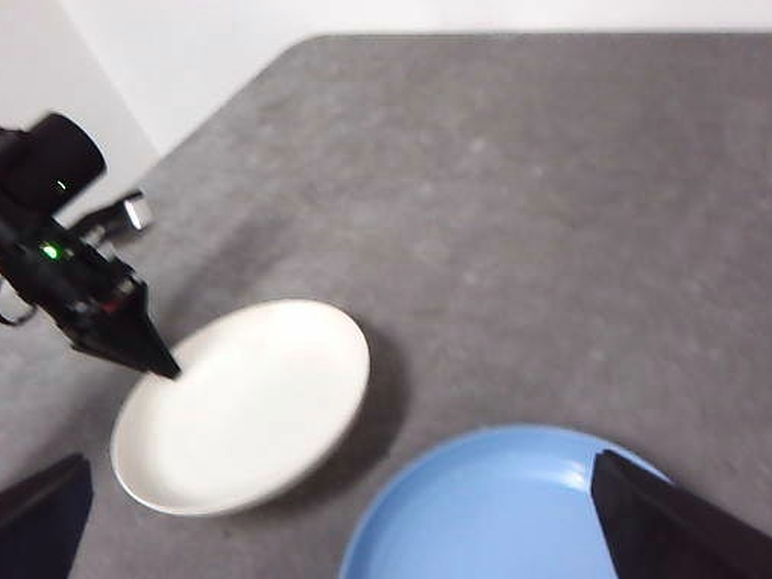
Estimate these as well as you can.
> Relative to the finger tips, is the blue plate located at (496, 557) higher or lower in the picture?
lower
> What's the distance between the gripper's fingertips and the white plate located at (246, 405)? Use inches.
roughly 16.2 inches
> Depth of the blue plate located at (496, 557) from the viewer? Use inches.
roughly 15.2 inches
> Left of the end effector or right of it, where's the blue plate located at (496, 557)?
right
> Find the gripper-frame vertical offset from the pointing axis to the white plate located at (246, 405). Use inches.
down 7.3 inches
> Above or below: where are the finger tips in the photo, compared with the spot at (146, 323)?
below
